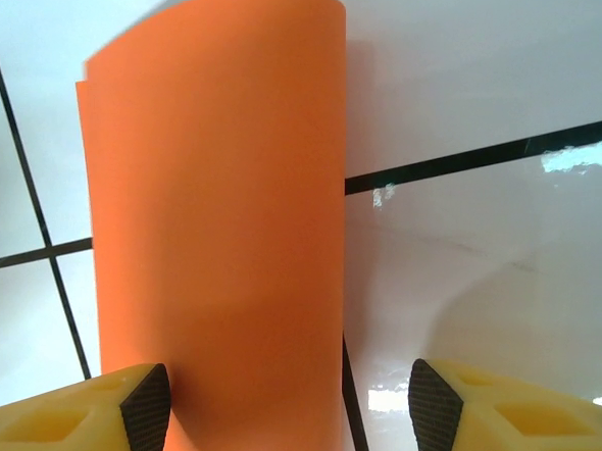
finger-to-orange paper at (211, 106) gap:
0.063 m
